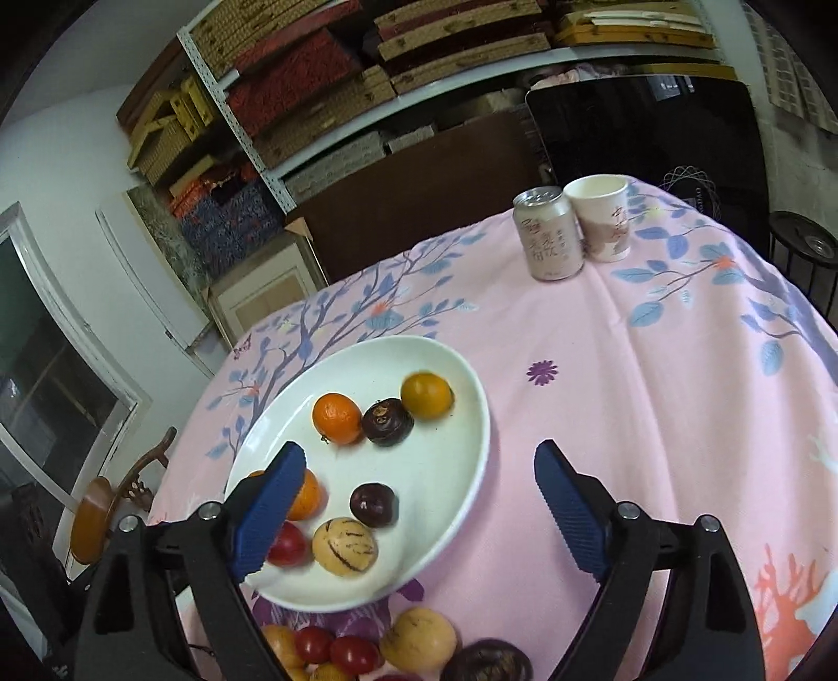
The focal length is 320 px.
Q: In an unmirrored copy of the camera image, which side of the dark brown fruit at x=387, y=421 would the paper cup appear on: left or right?
(a) right
(b) left
A: (a) right
Q: Which direction, right or left from the camera's perspective, does the orange mandarin at x=338, y=417 travel if someone pushes it directly away from the paper cup?
(a) right
(b) left
A: (b) left
